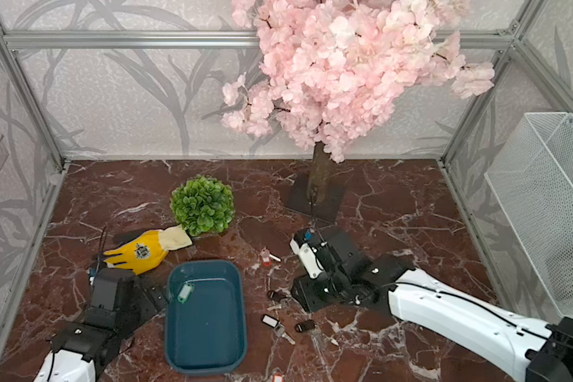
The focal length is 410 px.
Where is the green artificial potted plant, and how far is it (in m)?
(203, 204), 0.955 m
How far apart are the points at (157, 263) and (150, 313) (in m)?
0.249
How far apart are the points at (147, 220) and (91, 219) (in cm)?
15.3
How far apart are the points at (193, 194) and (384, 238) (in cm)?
50.6
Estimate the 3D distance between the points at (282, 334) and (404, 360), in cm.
25.9
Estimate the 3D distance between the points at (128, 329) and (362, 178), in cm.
78.9
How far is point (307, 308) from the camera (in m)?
0.745
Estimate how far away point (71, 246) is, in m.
1.044
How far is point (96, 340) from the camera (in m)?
0.588
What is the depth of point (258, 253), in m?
1.027
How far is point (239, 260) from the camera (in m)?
1.010
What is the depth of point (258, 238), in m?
1.066
